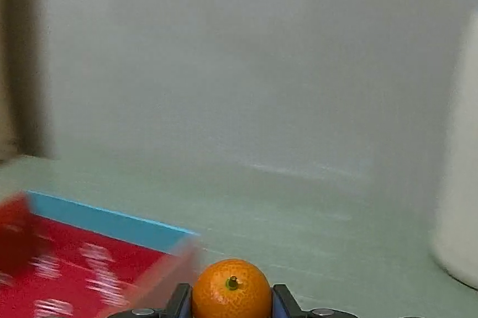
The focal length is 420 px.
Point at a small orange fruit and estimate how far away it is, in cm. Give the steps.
Location: (231, 295)
Opposite edges: (192, 300), (271, 300)
Size in pixels = 271 − 192 = 79 px
Physical size ≈ 2.3 cm
Depth = focal length × physical size / size in pixels = 420 × 2.3 / 79 = 12.2 cm
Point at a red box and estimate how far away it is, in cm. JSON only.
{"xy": [37, 255], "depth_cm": 32.2}
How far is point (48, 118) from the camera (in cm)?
64.4
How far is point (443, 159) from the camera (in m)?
0.39
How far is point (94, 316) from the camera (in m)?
0.26
